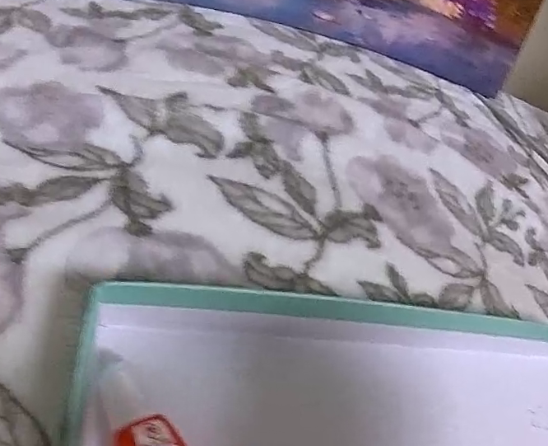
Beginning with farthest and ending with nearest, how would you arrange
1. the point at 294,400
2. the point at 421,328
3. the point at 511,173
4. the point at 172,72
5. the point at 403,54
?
the point at 403,54, the point at 511,173, the point at 172,72, the point at 421,328, the point at 294,400

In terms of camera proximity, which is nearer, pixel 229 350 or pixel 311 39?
pixel 229 350

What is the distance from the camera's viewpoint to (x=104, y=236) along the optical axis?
0.715 feet

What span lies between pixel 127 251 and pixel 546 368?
24.8cm

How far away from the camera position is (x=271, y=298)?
0.193 m

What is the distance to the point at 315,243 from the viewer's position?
25.7 cm

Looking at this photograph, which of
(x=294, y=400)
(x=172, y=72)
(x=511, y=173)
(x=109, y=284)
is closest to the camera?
(x=109, y=284)

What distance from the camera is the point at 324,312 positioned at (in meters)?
0.205

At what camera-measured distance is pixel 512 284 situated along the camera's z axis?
0.984 ft

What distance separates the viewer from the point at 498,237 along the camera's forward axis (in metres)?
0.321

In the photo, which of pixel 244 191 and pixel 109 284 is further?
pixel 244 191

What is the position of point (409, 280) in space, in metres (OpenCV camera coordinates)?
(0.074, 0.028, 0.265)

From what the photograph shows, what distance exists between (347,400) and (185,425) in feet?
0.237

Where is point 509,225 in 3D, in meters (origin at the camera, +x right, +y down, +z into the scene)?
(0.169, -0.007, 0.334)

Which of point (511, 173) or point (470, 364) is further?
point (511, 173)

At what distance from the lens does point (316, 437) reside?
192 millimetres

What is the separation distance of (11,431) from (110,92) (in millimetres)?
199

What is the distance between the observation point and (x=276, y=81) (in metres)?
0.329

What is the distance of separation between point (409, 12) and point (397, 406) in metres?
0.317

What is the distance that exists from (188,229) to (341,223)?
0.085m

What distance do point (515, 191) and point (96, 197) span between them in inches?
12.01

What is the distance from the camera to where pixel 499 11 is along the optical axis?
388 mm

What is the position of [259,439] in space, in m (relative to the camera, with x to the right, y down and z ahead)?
(-0.003, 0.082, 0.183)
